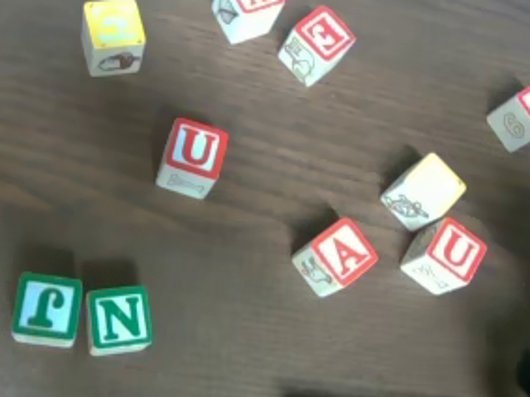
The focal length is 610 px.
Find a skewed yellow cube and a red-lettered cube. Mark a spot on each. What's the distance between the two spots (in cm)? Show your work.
Skewed yellow cube: at (113, 29), depth ≈ 33.9 cm
Red-lettered cube: at (441, 263), depth ≈ 34.2 cm
Difference in the image plane ≈ 22.6 cm
Depth difference = 34.2 - 33.9 = 0.3 cm
Straight-line distance = √(difference in the image plane² + depth difference²) = √(22.6² + 0.3²) = 22.6 cm
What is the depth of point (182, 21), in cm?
38.5
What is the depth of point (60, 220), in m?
0.336
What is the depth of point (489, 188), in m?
0.400
